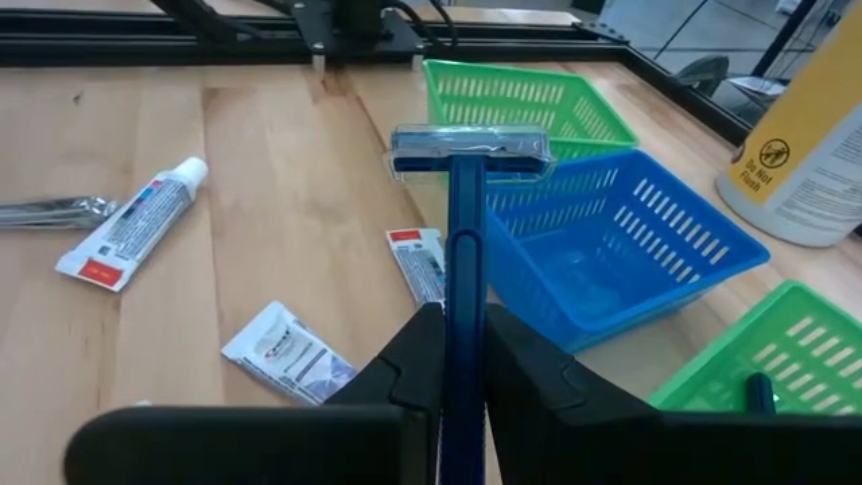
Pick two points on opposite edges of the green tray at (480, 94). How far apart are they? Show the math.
Real size ≈ 15.6 cm
Edge pixels: (428, 101), (624, 122)
Size in the image = √((624 − 428)² + (122 − 101)²) = 197 px
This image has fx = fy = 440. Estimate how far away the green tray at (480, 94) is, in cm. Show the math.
Distance = focal length × real size / size in the image = 440 × 15.6 / 197 = 34.8 cm
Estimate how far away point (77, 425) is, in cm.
18.5
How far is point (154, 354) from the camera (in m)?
0.212
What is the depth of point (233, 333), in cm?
22.7
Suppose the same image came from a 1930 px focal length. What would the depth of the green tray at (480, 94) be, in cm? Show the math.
Distance = focal length × real size / size in the image = 1930 × 15.6 / 197 = 152.8 cm
